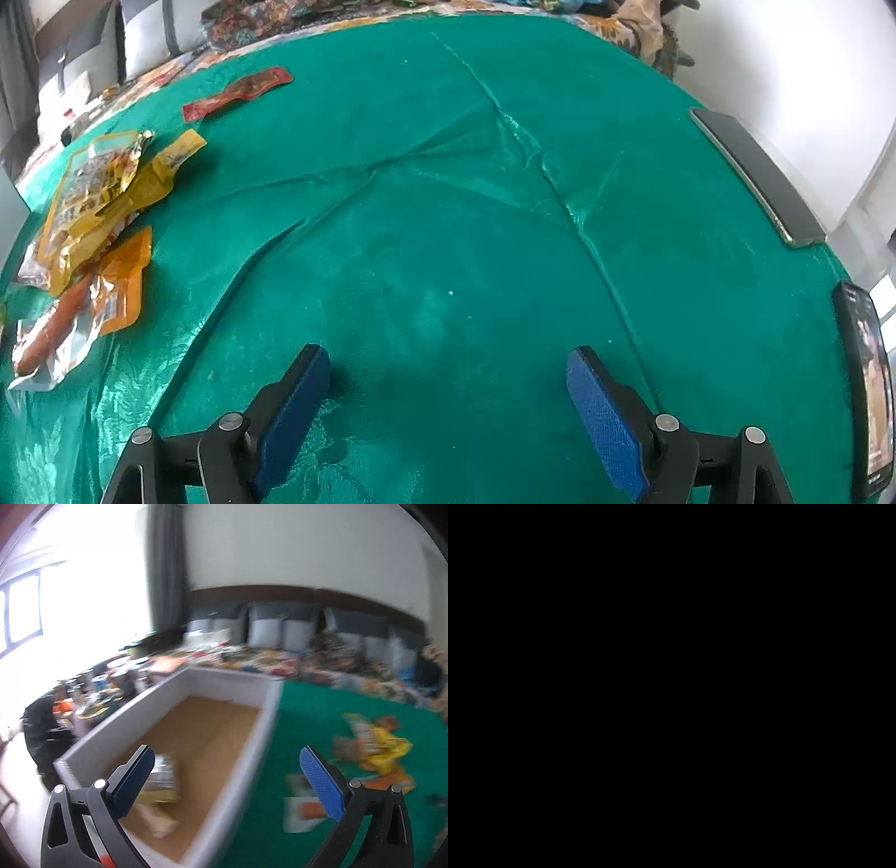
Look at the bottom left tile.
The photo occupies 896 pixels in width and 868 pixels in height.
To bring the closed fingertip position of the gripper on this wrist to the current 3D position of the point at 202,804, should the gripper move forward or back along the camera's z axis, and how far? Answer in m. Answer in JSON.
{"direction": "forward", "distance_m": 0.126}

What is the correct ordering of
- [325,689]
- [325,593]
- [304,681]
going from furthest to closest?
1. [325,593]
2. [304,681]
3. [325,689]

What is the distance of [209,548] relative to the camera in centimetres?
135.4

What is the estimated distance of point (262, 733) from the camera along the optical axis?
0.927 ft

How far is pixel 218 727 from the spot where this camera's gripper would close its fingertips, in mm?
317

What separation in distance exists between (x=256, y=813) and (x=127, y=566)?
2.228 metres

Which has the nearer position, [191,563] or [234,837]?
[234,837]

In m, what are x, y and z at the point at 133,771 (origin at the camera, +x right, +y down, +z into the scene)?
(-0.050, 0.041, 0.078)

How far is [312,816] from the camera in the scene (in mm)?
211

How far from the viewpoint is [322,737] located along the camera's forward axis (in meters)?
0.377

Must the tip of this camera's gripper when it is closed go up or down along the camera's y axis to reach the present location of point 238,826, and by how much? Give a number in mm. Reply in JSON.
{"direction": "down", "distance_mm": 172}

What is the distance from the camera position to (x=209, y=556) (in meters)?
1.397

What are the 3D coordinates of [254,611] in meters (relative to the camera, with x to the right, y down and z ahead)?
(0.247, -0.727, 1.346)

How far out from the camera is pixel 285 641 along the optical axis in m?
1.233

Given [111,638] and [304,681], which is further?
[111,638]

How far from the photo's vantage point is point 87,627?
125.9 centimetres

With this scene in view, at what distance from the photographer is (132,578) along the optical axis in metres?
1.365

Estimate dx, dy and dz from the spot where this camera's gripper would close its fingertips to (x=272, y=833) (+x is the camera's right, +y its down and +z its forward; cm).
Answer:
(7.4, 17.9, 6.9)

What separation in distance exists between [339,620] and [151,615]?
1771mm

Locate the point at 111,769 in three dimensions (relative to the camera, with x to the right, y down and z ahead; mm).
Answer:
(-273, 173, 319)

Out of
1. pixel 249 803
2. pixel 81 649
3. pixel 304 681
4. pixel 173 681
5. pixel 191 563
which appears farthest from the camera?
pixel 191 563

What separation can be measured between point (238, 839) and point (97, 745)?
341 millimetres

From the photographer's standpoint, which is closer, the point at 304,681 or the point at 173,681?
the point at 173,681

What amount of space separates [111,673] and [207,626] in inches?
37.67

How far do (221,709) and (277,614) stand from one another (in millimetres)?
1083

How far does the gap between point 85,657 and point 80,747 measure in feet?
5.516

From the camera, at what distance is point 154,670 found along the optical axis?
98.1cm
